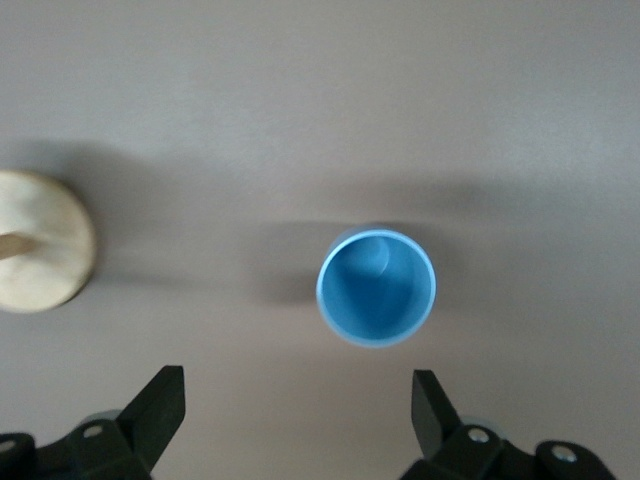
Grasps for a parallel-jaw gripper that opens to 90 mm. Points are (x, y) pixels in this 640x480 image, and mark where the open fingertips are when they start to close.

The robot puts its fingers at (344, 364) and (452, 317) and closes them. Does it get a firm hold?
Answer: No

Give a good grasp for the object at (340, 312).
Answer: [[316, 301], [430, 256]]

